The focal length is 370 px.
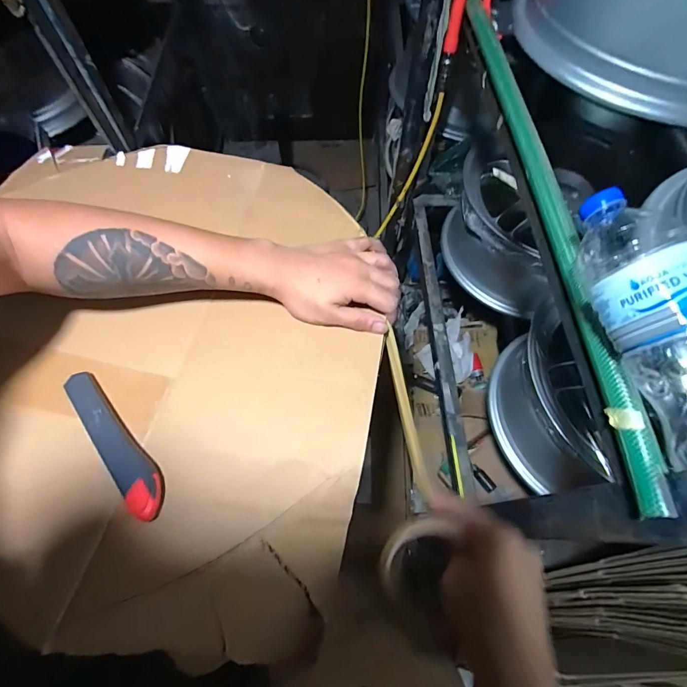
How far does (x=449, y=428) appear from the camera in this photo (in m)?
0.852

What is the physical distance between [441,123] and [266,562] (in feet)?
4.229

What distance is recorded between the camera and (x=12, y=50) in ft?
3.560

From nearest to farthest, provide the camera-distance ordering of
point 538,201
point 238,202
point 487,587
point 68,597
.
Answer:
point 487,587 → point 68,597 → point 538,201 → point 238,202

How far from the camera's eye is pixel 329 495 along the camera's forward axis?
323 millimetres

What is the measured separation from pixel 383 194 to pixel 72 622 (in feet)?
7.350

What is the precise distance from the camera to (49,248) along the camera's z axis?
33.2 cm

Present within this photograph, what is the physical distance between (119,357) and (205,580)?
23.1 cm

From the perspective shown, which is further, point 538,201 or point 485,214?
point 485,214

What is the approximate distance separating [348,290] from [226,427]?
0.179 m

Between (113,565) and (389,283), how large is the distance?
348mm

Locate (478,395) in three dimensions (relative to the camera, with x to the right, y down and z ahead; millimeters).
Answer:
(418, 160, 1142)

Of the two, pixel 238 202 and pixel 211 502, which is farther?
pixel 238 202

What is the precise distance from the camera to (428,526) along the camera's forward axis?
11.96 inches

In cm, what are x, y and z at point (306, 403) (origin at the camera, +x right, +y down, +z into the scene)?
(-3.6, 6.0, 37.1)

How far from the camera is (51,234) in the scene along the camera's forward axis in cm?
32.8

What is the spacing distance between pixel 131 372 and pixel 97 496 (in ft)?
0.386

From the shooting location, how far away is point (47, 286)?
13.63 inches

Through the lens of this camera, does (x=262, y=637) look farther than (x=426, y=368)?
No

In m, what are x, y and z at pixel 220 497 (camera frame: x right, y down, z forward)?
(-0.105, 0.132, 0.322)

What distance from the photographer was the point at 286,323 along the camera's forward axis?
1.348 feet

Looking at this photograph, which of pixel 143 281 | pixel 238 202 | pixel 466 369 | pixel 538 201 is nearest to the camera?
pixel 143 281

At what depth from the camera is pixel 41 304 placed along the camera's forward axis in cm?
41.2
